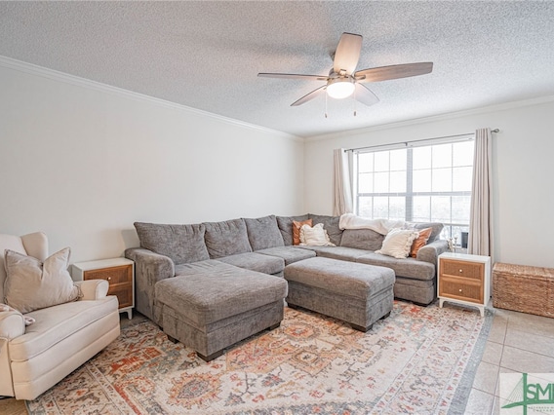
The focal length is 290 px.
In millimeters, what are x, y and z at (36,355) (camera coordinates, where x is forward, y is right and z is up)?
(1728, -1403, -865)

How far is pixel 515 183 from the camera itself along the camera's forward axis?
3458 millimetres

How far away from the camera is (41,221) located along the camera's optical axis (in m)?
2.78

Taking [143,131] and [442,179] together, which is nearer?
[143,131]

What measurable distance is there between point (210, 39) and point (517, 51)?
2.43 metres

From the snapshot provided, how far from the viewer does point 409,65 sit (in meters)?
1.98

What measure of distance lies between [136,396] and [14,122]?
258cm

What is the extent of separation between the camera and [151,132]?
3539 mm

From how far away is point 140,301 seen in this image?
294 cm

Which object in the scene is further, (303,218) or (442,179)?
(303,218)

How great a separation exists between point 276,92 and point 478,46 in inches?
73.6

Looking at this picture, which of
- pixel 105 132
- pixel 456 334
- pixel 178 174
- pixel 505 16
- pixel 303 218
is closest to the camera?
pixel 505 16

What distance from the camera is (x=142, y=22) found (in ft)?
6.55

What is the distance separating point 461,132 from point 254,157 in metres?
3.08

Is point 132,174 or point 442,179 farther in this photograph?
point 442,179

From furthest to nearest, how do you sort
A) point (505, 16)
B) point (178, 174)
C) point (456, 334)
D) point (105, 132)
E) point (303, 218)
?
point (303, 218) > point (178, 174) > point (105, 132) > point (456, 334) > point (505, 16)

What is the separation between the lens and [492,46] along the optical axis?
2.16 meters

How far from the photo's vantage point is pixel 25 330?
1.80 m

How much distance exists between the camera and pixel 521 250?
3422mm

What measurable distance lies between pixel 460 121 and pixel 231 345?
4.02m

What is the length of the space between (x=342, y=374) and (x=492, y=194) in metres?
3.09

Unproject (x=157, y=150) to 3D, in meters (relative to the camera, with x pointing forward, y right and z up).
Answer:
(3.59, -1.47, 0.70)

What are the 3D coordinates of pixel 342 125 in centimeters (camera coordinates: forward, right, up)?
(463, 108, 135)
